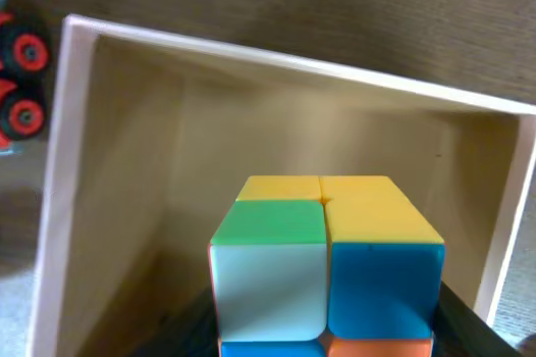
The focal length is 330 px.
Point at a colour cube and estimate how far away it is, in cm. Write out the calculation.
Location: (310, 227)
Endpoints: (210, 266), (441, 266)
Span in the image = 441 − 210 = 231 px
Physical span ≈ 4.8 cm
Depth = focal length × physical span ÷ span in the image = 330 × 4.8 ÷ 231 = 6.9 cm
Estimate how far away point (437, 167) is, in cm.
22.3
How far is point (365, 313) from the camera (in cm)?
7.2
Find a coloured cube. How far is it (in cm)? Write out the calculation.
Location: (269, 241)
Endpoints: (211, 272), (326, 269)
Span in the image = √((326 − 211)² + (272 − 269)²) = 115 px
Physical span ≈ 2.4 cm
Depth = focal length × physical span ÷ span in the image = 330 × 2.4 ÷ 115 = 6.9 cm
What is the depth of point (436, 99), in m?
0.13
